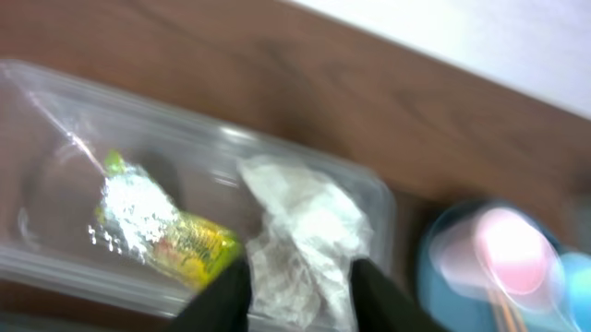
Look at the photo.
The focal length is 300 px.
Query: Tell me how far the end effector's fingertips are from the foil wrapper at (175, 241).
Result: Distance is 22.3 cm.
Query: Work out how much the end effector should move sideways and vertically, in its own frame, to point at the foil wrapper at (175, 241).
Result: It's 11.5 cm left and 11.6 cm down in the gripper's frame.
